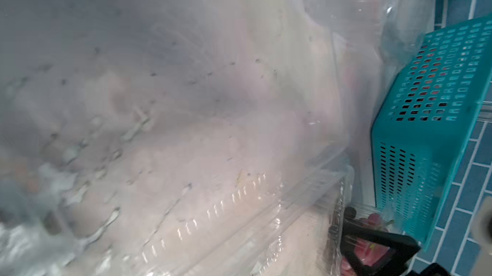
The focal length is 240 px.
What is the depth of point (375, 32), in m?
0.27
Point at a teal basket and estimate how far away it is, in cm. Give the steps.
Location: (431, 108)
Edges: (388, 93), (473, 126)
Apparent size = sqrt((473 - 388)^2 + (126 - 93)^2) = 91 px
Physical size ≈ 11.9 cm
Depth = focal length * physical size / apparent size = 240 * 11.9 / 91 = 31.4 cm
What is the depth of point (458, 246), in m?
0.63
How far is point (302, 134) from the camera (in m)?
0.22
